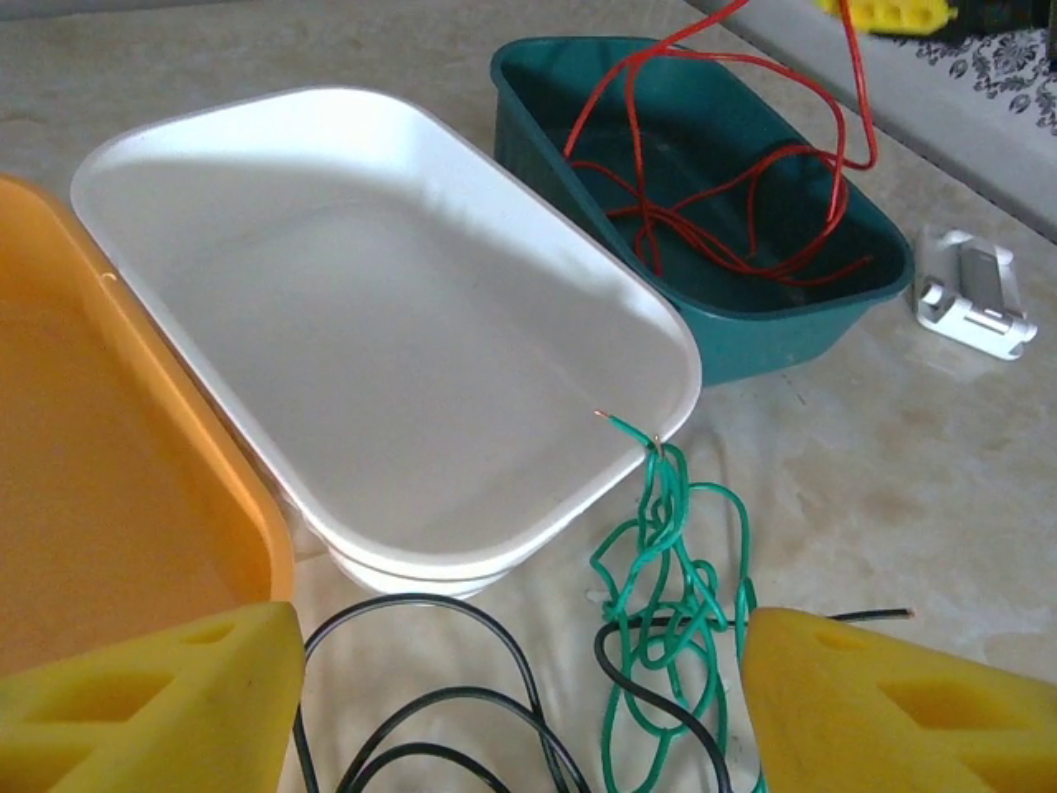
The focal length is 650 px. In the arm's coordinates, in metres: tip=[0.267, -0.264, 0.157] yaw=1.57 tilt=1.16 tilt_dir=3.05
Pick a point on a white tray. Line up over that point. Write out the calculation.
White tray: at (408, 334)
Where the gripper would land: below the picture
Error right in the picture ≈ -0.028 m
Error up in the picture ≈ 0.190 m
Picture right, in the arm's axes = (cos(yaw), sin(yaw)) = (cos(1.57), sin(1.57)) = (0.001, 1.000)
Picture up, in the arm's axes = (-sin(yaw), cos(yaw)) = (-1.000, 0.001)
Move = error right · picture right + error up · picture up = -0.028 · (0.001, 1.000) + 0.190 · (-1.000, 0.001) = (-0.190, -0.028) m
Target = tip + move = (0.267, -0.264) + (-0.190, -0.028) = (0.077, -0.292) m
Length of the move = √((-0.190)² + (-0.028)²) = 0.192 m
Lined up before the move (within 0.02 m)? 0.192 ≥ 0.02, so no
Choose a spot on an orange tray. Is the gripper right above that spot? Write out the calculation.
Orange tray: at (141, 527)
Where the gripper would land: below the picture
Error right in the picture ≈ -0.110 m
Error up in the picture ≈ 0.078 m
Picture right, in the arm's axes = (cos(yaw), sin(yaw)) = (cos(1.57), sin(1.57)) = (0.001, 1.000)
Picture up, in the arm's axes = (-sin(yaw), cos(yaw)) = (-1.000, 0.001)
Move = error right · picture right + error up · picture up = -0.110 · (0.001, 1.000) + 0.078 · (-1.000, 0.001) = (-0.078, -0.110) m
Target = tip + move = (0.267, -0.264) + (-0.078, -0.110) = (0.189, -0.374) m
Length of the move = √((-0.078)² + (-0.110)²) = 0.135 m
Lined up (within 0.02 m)? 0.135 ≥ 0.02, so no
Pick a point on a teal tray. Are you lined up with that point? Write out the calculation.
Teal tray: at (710, 128)
Where the gripper would land: below the picture
Error right in the picture ≈ 0.145 m
Error up in the picture ≈ 0.381 m
Picture right, in the arm's axes = (cos(yaw), sin(yaw)) = (cos(1.57), sin(1.57)) = (0.001, 1.000)
Picture up, in the arm's axes = (-sin(yaw), cos(yaw)) = (-1.000, 0.001)
Move = error right · picture right + error up · picture up = 0.145 · (0.001, 1.000) + 0.381 · (-1.000, 0.001) = (-0.381, 0.145) m
Target = tip + move = (0.267, -0.264) + (-0.381, 0.145) = (-0.114, -0.119) m
Length of the move = √((-0.381)² + 0.145²) = 0.408 m
Lined up (within 0.02 m)? 0.408 ≥ 0.02, so no
